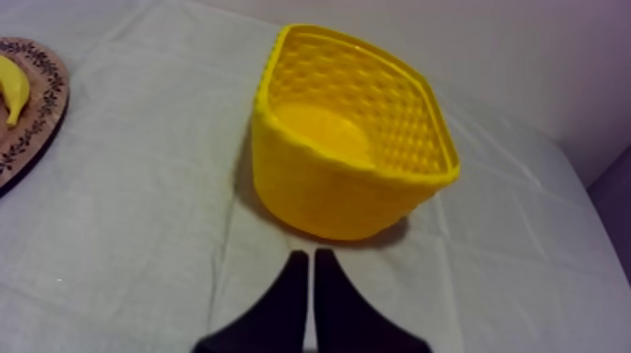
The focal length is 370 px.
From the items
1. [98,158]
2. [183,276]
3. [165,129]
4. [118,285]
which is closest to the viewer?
[118,285]

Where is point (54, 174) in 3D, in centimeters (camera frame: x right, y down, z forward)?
(-23.8, -0.3, 25.7)

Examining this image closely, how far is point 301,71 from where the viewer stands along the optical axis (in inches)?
15.40

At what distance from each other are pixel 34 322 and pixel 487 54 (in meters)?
0.750

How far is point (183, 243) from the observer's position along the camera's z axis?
10.50 inches

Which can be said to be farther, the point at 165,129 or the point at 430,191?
the point at 165,129

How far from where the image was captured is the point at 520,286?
0.368 metres

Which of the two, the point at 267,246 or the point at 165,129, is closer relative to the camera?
the point at 267,246

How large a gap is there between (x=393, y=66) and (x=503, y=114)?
40.9 centimetres

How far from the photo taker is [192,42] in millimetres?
464

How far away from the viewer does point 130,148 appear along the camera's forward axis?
307mm

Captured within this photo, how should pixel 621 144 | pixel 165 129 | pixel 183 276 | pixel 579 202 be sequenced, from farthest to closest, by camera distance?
1. pixel 621 144
2. pixel 579 202
3. pixel 165 129
4. pixel 183 276

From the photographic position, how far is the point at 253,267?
27.7 centimetres

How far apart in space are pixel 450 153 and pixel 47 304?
1.111 ft

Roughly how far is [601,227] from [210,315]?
67.4 centimetres

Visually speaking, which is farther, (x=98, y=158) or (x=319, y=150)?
(x=98, y=158)

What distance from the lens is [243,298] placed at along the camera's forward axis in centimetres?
25.7

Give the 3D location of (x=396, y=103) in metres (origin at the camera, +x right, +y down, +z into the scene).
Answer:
(0.080, -0.084, 0.402)

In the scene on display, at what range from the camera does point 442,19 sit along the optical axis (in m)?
0.580

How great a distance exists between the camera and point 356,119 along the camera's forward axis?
436 mm

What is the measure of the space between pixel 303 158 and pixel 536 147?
23.35 inches

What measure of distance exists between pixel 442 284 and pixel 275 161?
20.5cm

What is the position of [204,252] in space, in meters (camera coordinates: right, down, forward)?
(-0.094, 0.058, 0.269)
